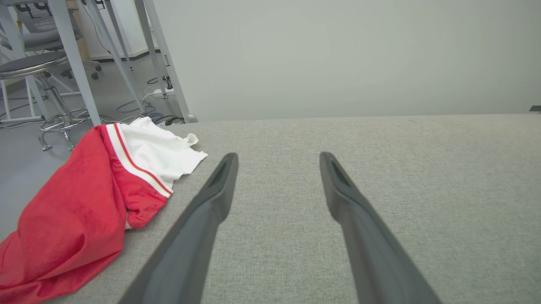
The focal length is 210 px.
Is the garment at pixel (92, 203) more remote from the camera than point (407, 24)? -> No
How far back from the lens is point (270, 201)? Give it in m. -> About 0.275 m
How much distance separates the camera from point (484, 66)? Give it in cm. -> About 54.3 cm
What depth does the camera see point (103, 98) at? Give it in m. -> About 1.620 m
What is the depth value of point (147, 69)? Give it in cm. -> About 222.8 cm
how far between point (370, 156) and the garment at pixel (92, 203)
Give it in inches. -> About 14.8 in
